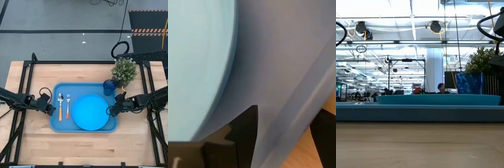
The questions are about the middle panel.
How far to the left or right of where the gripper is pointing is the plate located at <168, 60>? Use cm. Left by 12 centimetres
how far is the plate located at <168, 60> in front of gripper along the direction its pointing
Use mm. 62 millimetres
